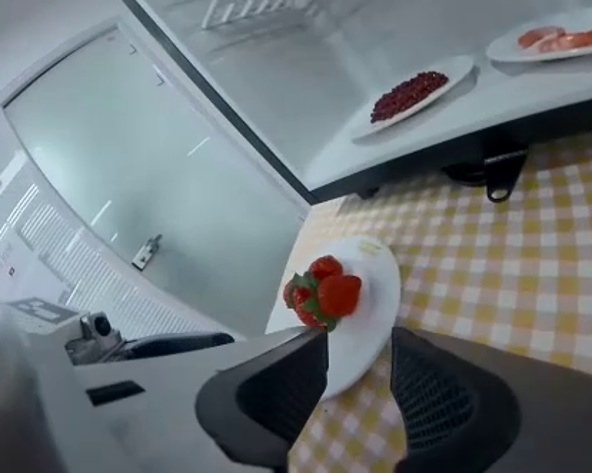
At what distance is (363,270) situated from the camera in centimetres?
17.0

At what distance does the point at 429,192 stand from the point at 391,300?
0.119 metres

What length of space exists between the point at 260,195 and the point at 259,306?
0.797m

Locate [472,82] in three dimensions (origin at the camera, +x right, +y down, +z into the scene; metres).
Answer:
(0.134, -0.126, 0.110)

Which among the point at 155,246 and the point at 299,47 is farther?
the point at 155,246

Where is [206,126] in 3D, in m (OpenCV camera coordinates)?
(-0.639, -0.732, 1.394)

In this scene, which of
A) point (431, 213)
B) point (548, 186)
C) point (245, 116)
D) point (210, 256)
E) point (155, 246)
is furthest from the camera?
point (210, 256)

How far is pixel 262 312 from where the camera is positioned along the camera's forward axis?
1567 millimetres

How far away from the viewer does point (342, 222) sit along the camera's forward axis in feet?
0.893

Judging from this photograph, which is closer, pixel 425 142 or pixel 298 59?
pixel 425 142

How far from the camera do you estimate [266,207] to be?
1604 millimetres

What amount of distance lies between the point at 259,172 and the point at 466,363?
5.314ft

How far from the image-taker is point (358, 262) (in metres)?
0.182

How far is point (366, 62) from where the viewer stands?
26.0 cm

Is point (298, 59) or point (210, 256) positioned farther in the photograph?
point (210, 256)

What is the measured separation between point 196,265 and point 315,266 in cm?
135.4

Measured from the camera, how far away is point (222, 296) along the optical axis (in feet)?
4.705

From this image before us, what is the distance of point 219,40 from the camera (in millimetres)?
187

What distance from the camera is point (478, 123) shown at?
95 mm

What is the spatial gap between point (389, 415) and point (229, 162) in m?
1.597

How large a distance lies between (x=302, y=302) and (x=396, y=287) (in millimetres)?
74

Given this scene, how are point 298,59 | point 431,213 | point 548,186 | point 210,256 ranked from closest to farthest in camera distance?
point 548,186
point 431,213
point 298,59
point 210,256

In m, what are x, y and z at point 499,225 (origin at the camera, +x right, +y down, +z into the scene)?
(0.131, -0.006, 0.101)
